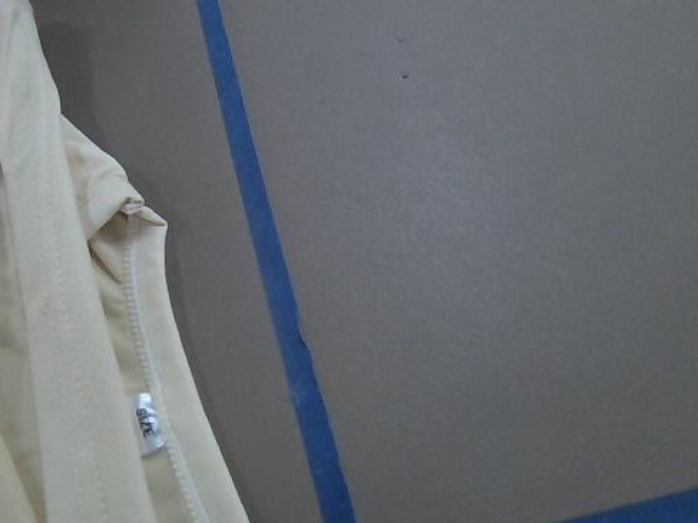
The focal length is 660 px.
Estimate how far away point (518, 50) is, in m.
0.28
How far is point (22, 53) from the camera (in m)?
0.28
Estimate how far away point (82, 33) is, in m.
0.31
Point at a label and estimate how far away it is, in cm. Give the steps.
Pixel: (152, 442)
Endpoints: (138, 394), (153, 450)
Size in the image = √((153 − 138)² + (450 − 394)²) = 58 px
Actual size ≈ 2.0 cm
Depth = focal length × actual size ÷ size in the image = 660 × 2.0 ÷ 58 = 22.8 cm
